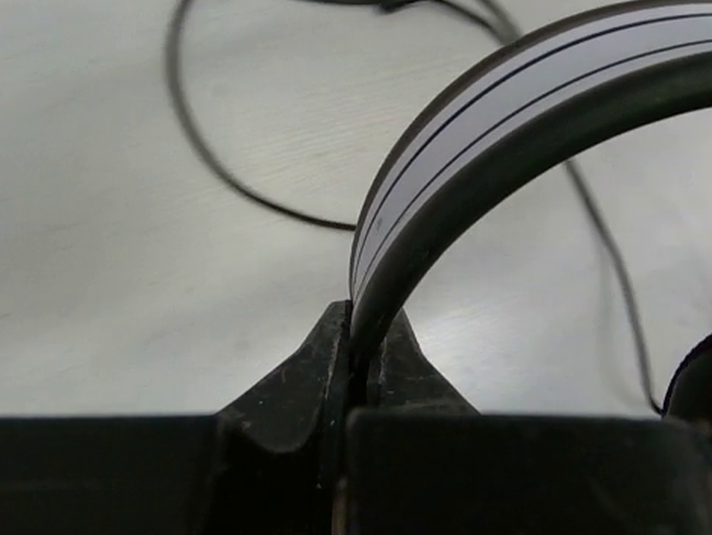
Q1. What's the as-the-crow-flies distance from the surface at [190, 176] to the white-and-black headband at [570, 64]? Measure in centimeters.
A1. About 28.6 centimeters.

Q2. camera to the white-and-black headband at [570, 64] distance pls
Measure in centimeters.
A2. About 9.8 centimeters.

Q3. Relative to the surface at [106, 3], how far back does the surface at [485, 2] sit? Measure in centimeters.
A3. About 5.5 centimeters.

